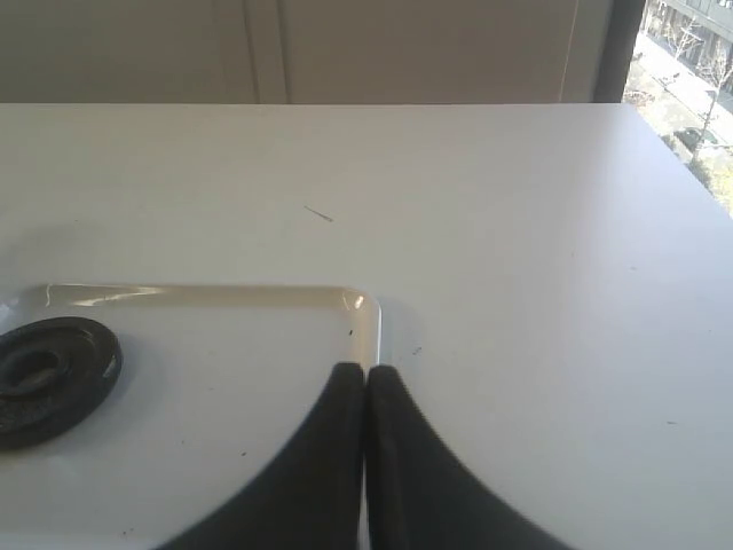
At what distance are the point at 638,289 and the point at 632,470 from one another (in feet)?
0.499

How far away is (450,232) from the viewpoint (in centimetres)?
45.7

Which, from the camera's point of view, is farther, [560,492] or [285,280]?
[285,280]

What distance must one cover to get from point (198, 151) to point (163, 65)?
0.231m

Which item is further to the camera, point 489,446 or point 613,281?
point 613,281

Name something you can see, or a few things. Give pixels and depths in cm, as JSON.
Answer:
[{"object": "tray", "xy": [230, 300], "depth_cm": 39.3}]

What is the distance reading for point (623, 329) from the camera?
0.357 m

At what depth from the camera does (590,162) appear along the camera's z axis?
0.551 m

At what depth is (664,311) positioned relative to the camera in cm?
37.0

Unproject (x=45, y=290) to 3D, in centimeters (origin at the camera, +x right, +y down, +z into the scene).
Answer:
(-22.9, 2.8, 40.8)

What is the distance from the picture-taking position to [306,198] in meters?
0.512

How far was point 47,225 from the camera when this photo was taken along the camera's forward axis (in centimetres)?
49.8

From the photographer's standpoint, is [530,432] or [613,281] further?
[613,281]

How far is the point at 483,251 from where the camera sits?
43.3cm

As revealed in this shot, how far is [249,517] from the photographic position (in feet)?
0.206

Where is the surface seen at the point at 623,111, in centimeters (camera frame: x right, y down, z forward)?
(29.3, -15.9, 64.8)

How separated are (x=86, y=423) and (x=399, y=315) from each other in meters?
0.193

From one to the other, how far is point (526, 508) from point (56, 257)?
39.0 centimetres
